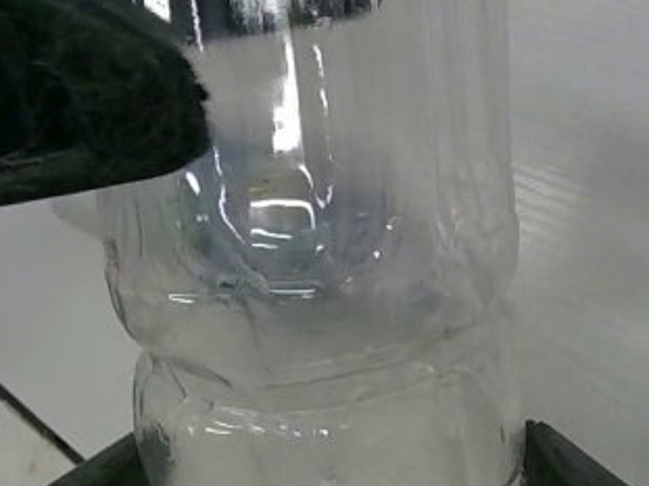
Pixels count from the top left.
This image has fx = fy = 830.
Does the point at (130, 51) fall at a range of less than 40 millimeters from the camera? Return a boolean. False
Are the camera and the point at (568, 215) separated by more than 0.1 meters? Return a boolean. True
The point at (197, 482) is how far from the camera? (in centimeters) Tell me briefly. From the viewpoint of this photo, the point at (197, 482) is 13.2 centimeters away.
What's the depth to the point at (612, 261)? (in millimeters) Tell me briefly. The point at (612, 261) has a depth from the camera of 292 millimeters.
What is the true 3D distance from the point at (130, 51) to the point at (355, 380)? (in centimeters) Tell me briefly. The straight-line distance between the point at (130, 51) and the point at (355, 380) is 6.6 centimeters.
